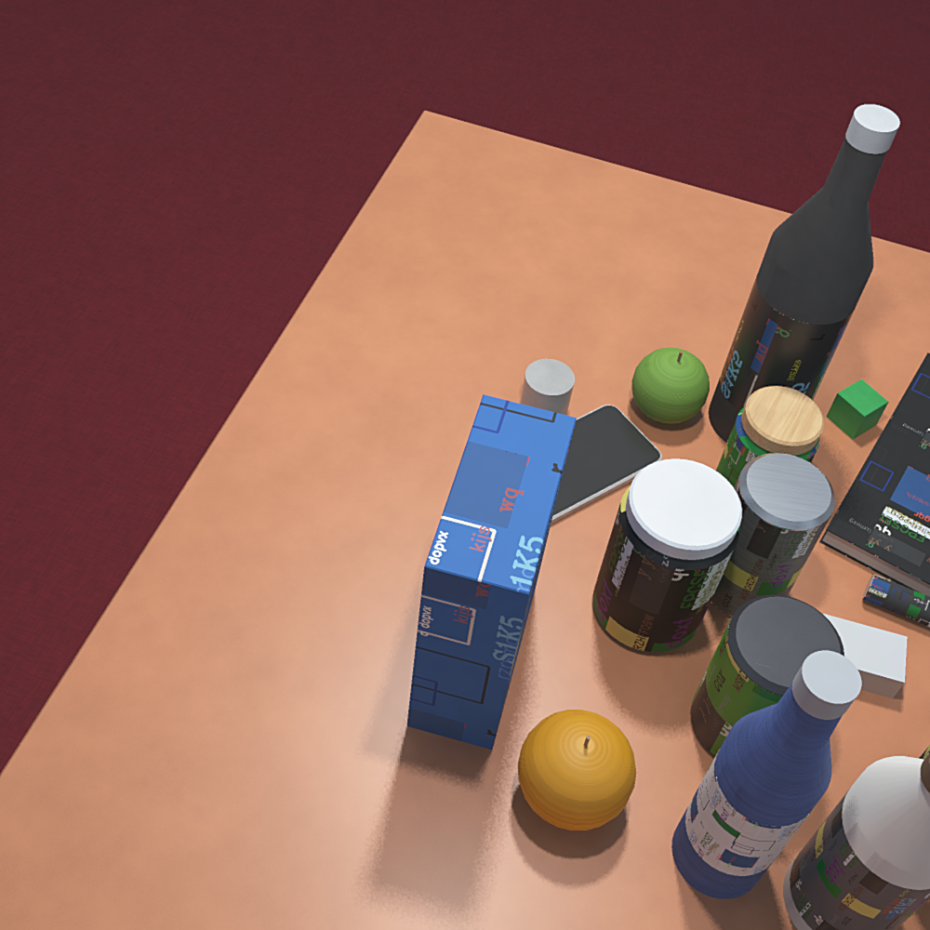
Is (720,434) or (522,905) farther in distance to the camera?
(720,434)

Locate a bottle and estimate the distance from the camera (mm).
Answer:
(808, 278), 865 mm

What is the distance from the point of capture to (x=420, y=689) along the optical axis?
78.4cm

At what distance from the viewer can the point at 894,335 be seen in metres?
1.115

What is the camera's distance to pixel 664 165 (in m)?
2.532

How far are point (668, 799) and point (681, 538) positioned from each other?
0.580 feet

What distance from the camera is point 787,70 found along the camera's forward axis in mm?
2795

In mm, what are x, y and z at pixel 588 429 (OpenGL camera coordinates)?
(101, 29, -1000)

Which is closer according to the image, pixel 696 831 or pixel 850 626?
pixel 696 831

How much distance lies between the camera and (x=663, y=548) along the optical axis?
31.00 inches

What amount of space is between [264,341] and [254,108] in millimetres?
673

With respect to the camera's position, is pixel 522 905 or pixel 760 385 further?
pixel 760 385

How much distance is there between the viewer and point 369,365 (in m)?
1.034

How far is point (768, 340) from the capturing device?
0.920m

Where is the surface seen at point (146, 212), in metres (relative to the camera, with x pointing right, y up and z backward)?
(-0.598, 0.474, -2.300)

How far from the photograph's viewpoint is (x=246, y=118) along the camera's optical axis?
98.70 inches

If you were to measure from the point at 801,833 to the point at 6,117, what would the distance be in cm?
219.9

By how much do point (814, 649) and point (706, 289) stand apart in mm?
459
